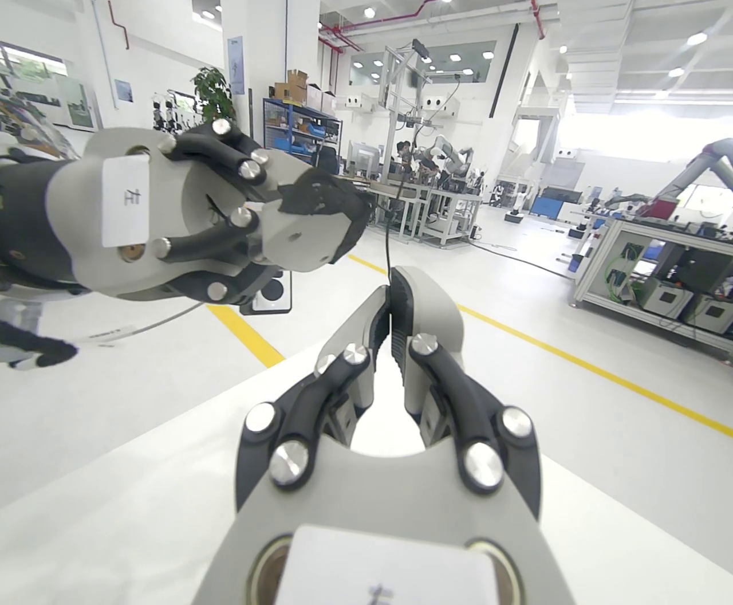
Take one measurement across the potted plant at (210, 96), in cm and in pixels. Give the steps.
Actual size ≈ 48.1 cm
Opposite edges: (200, 99), (230, 92)
Size in pixels = √((230 - 200)² + (99 - 92)²) = 31 px
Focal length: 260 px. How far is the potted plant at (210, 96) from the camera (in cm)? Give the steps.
Distance = focal length · actual size / size in pixels = 260 · 48.1 / 31 = 403.4 cm
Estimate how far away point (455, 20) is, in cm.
523.1
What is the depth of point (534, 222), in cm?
598.6
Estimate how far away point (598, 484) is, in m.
1.01
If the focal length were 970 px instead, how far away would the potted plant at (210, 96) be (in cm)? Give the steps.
Distance = focal length · actual size / size in pixels = 970 · 48.1 / 31 = 1505.1 cm
